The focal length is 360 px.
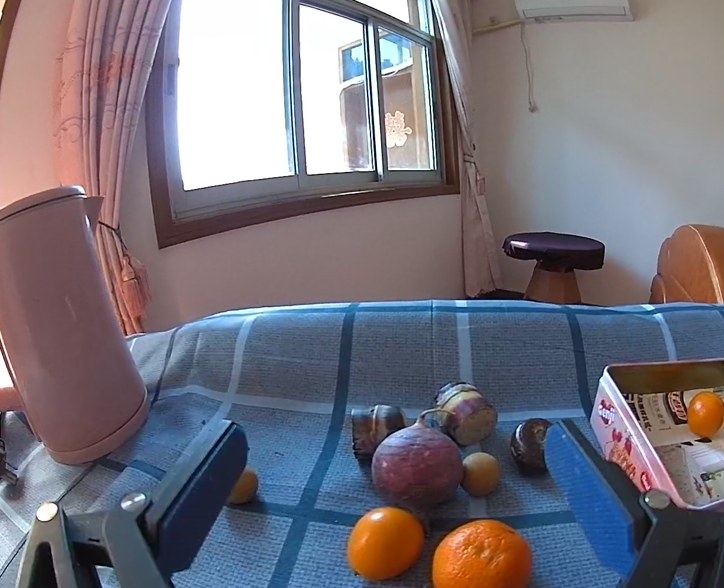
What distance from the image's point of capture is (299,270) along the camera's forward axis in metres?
1.376

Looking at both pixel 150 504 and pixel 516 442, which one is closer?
pixel 150 504

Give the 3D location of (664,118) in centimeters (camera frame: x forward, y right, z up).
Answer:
(142.9, 181.8, 115.5)

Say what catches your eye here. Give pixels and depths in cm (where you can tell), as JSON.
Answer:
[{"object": "small yellow fruit", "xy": [480, 473], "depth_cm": 18.3}, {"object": "pink kettle", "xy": [53, 331]}, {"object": "round purple fruit", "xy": [417, 466], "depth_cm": 16.8}]

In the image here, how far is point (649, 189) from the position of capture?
1.648 metres

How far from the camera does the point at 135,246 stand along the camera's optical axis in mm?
881

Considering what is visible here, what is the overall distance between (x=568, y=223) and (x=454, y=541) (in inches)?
96.18

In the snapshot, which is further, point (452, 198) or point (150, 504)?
point (452, 198)

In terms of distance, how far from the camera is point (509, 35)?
1891mm

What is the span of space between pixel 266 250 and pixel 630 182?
7.049 ft

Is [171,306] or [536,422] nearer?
[536,422]

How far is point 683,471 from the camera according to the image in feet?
0.485

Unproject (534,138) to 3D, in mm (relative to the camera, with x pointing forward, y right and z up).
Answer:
(2064, 1132, 1076)

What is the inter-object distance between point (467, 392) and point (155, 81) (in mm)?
1155

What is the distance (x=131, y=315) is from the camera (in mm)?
796

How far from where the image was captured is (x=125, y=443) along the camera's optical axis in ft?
0.828

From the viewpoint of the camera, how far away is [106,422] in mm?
244

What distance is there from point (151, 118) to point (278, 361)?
95.7 cm
